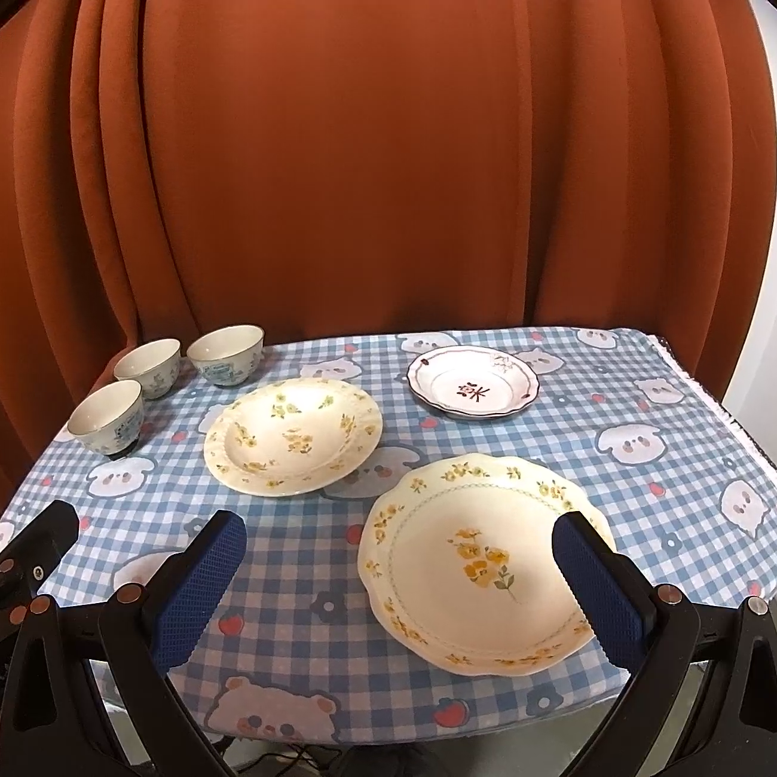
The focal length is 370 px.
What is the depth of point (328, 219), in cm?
51.8
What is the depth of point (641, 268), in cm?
60.3
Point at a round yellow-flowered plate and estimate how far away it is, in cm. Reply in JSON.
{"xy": [462, 578], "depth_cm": 27.7}
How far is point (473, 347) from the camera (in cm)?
55.2
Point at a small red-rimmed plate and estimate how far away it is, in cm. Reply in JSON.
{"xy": [468, 381], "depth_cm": 52.0}
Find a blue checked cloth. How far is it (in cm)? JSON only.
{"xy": [293, 657], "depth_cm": 22.6}
